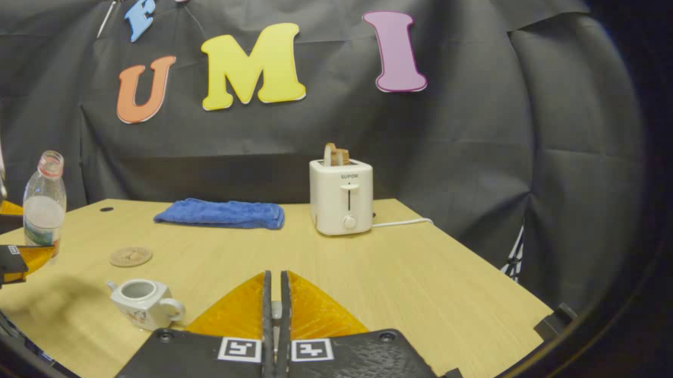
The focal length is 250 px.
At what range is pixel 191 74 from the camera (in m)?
0.65

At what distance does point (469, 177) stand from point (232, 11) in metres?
1.04

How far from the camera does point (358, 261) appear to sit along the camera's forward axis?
0.41 metres

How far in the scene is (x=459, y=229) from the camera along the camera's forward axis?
717 mm

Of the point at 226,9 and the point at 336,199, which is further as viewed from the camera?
the point at 226,9

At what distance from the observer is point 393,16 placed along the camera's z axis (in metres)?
0.55

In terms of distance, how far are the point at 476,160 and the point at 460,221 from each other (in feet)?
0.72

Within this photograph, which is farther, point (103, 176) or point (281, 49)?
point (103, 176)

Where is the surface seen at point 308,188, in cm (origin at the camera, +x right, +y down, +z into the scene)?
(-8.5, -0.1, 74.4)

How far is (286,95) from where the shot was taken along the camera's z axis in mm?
662

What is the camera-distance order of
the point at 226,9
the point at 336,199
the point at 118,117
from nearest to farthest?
the point at 336,199 < the point at 226,9 < the point at 118,117

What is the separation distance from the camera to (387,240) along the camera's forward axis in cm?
50.2

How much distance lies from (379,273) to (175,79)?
924 mm

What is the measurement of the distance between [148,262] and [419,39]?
0.94 meters

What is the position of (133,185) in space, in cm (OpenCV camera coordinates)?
(-79.0, 0.4, 70.5)

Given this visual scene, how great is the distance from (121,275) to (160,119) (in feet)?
2.22

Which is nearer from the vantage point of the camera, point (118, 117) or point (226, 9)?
point (226, 9)

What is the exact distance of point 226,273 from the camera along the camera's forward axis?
34.8 centimetres

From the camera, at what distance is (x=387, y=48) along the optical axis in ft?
1.93

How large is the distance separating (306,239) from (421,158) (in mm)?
438

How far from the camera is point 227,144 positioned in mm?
694

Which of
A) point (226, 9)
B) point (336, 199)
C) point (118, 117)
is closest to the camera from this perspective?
point (336, 199)

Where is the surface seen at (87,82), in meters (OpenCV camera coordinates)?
(-1.158, -0.571, 0.566)
